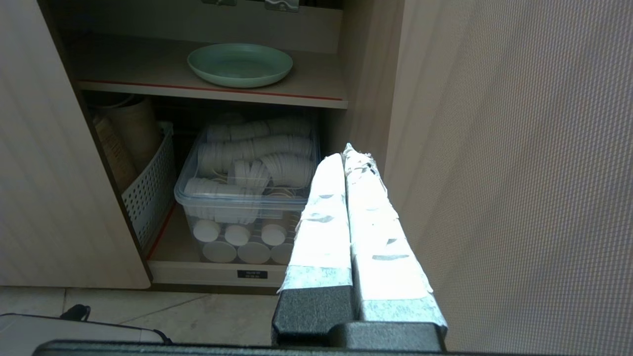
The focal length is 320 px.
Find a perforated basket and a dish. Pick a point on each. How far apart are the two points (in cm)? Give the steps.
Perforated basket: at (148, 183), depth ≈ 76.1 cm
Dish: at (240, 63), depth ≈ 68.2 cm
Offset across the image ≈ 35.4 cm
Depth offset = 76.1 − 68.2 = 7.9 cm
Distance = √(offset across the image² + depth offset²) = √(35.4² + 7.9²) = 36.3 cm
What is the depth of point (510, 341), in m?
0.18
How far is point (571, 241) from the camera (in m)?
0.15
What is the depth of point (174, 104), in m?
0.94
